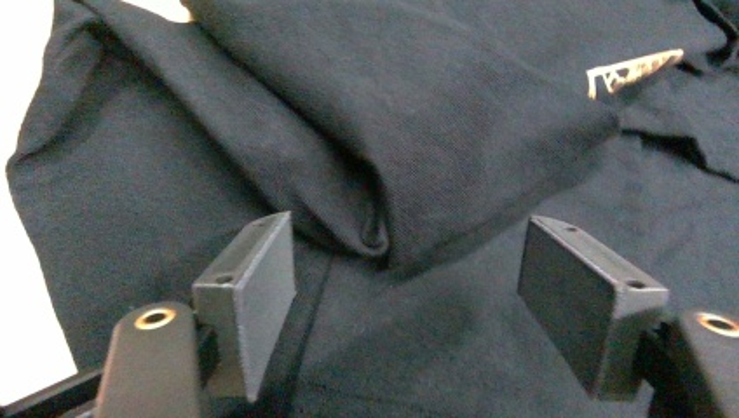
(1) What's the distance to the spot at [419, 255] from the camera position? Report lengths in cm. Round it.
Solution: 11cm.
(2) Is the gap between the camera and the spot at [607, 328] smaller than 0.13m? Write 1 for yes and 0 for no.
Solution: 1
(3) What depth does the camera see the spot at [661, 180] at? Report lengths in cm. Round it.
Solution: 19cm.
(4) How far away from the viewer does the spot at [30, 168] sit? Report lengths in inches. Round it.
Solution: 4in.
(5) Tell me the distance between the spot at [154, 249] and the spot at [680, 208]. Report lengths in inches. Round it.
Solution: 9in.
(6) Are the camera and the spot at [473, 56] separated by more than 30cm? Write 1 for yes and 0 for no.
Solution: 0
